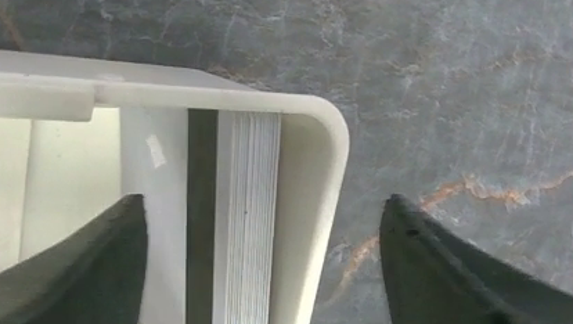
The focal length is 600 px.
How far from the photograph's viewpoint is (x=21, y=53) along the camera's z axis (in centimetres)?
15.5

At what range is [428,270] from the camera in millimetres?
108

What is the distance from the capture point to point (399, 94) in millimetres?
246

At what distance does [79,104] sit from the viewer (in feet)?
0.35

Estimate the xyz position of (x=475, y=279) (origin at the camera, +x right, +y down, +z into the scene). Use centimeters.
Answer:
(2.9, 1.8, 9.3)

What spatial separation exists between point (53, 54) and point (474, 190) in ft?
0.67

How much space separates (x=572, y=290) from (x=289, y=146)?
0.29m

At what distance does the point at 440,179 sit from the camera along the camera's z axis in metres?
0.28

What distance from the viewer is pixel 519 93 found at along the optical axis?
0.939ft

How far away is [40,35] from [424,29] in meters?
0.15

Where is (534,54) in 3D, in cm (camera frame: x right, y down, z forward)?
(11.7, -5.1, 28.3)

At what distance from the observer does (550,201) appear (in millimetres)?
330

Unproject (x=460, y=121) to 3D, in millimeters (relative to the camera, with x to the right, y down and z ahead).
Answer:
(78, -19, 270)

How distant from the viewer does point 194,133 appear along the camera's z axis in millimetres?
161

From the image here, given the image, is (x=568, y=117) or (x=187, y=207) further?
(x=568, y=117)

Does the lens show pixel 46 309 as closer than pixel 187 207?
Yes

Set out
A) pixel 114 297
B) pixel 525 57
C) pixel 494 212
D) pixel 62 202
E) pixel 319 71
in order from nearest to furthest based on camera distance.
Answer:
pixel 114 297 → pixel 62 202 → pixel 319 71 → pixel 525 57 → pixel 494 212

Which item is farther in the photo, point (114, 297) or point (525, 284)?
point (114, 297)

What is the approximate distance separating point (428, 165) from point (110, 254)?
184mm

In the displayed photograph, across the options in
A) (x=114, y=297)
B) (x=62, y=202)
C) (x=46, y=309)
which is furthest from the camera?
(x=62, y=202)

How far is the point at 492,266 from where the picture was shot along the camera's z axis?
0.327 ft

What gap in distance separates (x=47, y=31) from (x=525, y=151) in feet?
0.77

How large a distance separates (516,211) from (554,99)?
6.1cm
